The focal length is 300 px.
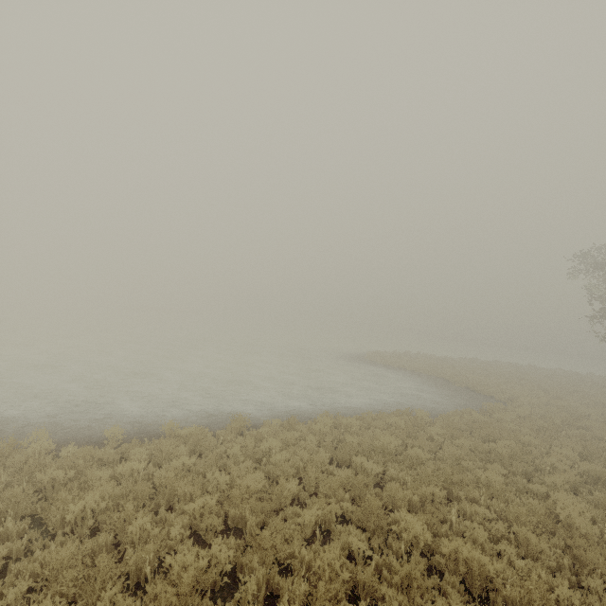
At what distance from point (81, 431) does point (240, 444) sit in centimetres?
520

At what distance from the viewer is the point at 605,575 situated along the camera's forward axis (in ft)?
19.2

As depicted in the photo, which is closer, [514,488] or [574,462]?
[514,488]

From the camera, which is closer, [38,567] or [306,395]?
[38,567]

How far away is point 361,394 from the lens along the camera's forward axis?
1728cm

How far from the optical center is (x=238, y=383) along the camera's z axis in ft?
55.9

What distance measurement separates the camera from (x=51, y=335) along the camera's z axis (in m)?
26.1

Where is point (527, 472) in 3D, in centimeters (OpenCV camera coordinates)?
(675, 507, 909)

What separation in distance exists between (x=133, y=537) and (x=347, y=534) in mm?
3741

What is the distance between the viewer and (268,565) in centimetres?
495

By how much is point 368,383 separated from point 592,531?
14.0m

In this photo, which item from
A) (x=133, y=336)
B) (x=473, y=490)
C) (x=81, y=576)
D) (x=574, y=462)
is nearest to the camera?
(x=81, y=576)

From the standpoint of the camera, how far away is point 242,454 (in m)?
8.25

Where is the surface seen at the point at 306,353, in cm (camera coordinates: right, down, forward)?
(33, 504, 3014)

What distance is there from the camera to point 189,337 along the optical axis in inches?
1304

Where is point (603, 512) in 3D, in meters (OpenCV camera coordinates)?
(7.48, 5.22, 7.54)

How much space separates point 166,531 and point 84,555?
123 centimetres

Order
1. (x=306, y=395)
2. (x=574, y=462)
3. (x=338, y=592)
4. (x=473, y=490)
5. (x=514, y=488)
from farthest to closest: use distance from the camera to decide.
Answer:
1. (x=306, y=395)
2. (x=574, y=462)
3. (x=514, y=488)
4. (x=473, y=490)
5. (x=338, y=592)

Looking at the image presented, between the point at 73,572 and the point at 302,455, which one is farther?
the point at 302,455
